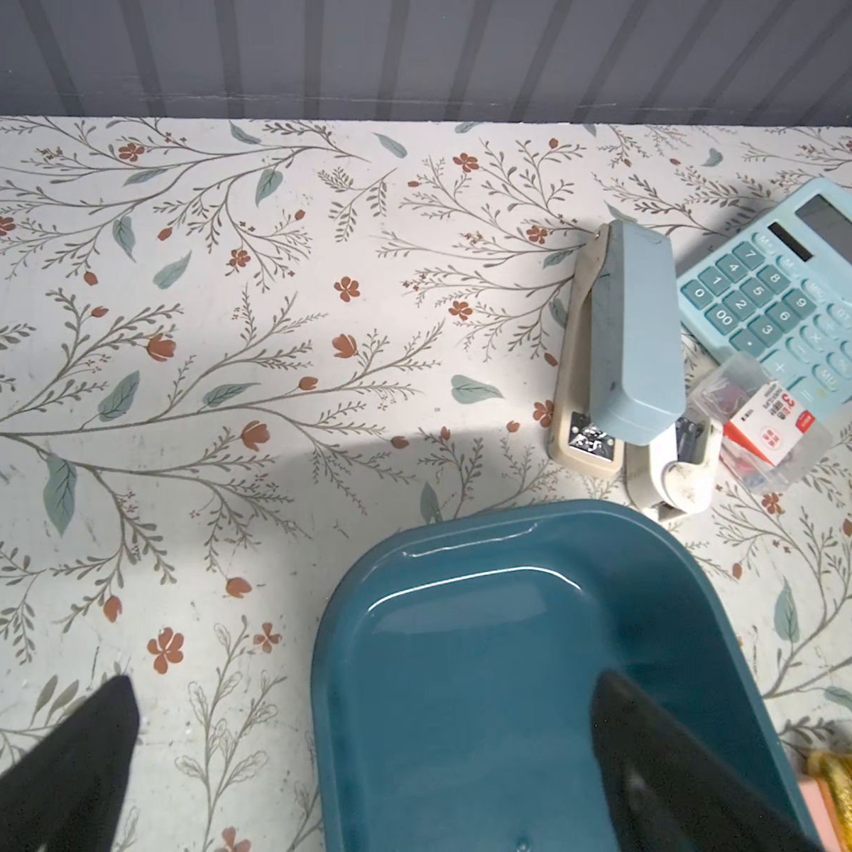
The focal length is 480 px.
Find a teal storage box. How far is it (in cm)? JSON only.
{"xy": [490, 701], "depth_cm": 22.3}
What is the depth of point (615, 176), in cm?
37.3
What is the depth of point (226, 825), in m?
0.198
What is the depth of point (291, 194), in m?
0.326
